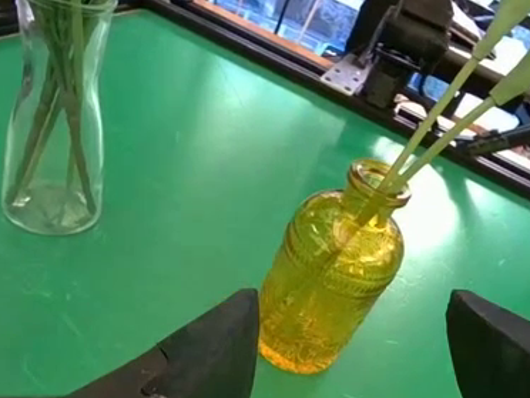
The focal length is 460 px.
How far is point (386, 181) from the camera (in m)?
0.220
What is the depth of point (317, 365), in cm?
27.4
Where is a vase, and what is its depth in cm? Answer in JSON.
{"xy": [338, 261], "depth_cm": 22.7}
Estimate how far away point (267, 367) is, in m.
0.274
